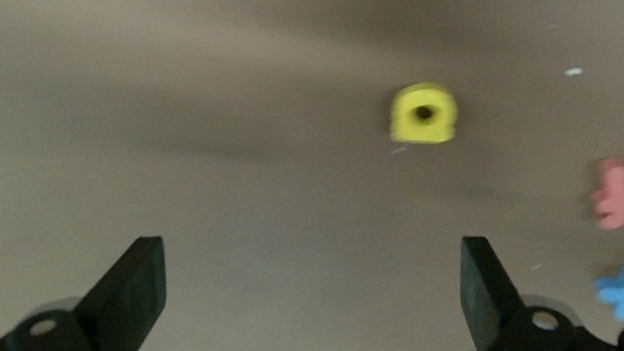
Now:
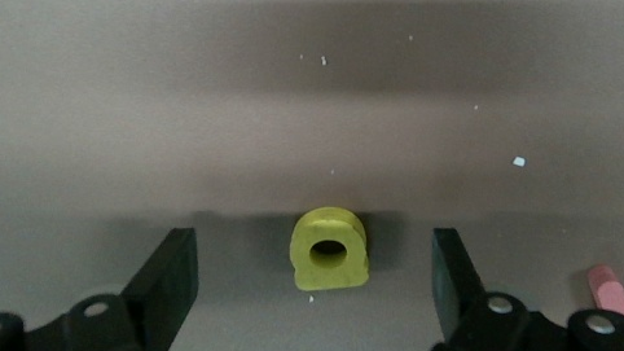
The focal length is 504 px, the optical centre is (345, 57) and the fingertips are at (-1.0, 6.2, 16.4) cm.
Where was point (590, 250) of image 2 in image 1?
[608, 144]
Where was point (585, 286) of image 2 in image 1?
[597, 171]
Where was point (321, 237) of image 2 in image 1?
[422, 102]
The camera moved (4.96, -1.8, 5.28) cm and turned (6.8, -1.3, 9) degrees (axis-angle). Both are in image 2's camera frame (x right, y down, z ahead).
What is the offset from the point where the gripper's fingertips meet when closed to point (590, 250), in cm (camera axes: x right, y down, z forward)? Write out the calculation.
Same point in image 1: (608, 144)
Lens distortion: small
Without the rotation = (608, 144) rotated by (-6.8, 1.3, -9) degrees = (645, 163)
Parallax in y = 163 − 250 = -87 px
Pixels from centre = 163 − 57 = 106 px
Depth = (focal length × move down − pixels from centre × move ahead) / parallax = (504 × (-1.8) − 106 × 5.28) / (-87) = (-907.2 − 559.68) / (-87) = -1466.88 / (-87) = 16.9 cm
Right of the camera ≈ 8.3 cm
Down from the camera ≈ 6.6 cm
From the fingertips = (right, down, depth) − fingertips = (8.3, 6.6, 16.9) − (-1.0, 6.2, 16.4) = (9.3, 0.4, 0.5) cm
Between the fingers? no
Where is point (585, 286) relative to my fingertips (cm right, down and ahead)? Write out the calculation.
Same point in image 1: (597, 171)
Lens distortion: small
Without the rotation = (597, 171) rotated by (-6.8, 1.3, -9) degrees = (640, 193)
Parallax in y = 193 − 286 = -93 px
Pixels from centre = 193 − 57 = 136 px
Depth = (focal length × move down − pixels from centre × move ahead) / parallax = (504 × (-1.8) − 136 × 5.28) / (-93) = (-907.2 − 718.08) / (-93) = -1625.28 / (-93) = 17.5 cm
Right of the camera = (x − centre x) × depth / focal length = (585 − 345) × 17.5 / 504 = 8.3 cm
Down from the camera = (y − centre y) × depth / focal length = (286 − 57) × 17.5 / 504 = 8.0 cm
From the fingertips = (right, down, depth) − fingertips = (8.3, 8.0, 17.5) − (-1.0, 6.2, 16.4) = (9.3, 1.8, 1.1) cm
Between the fingers? no
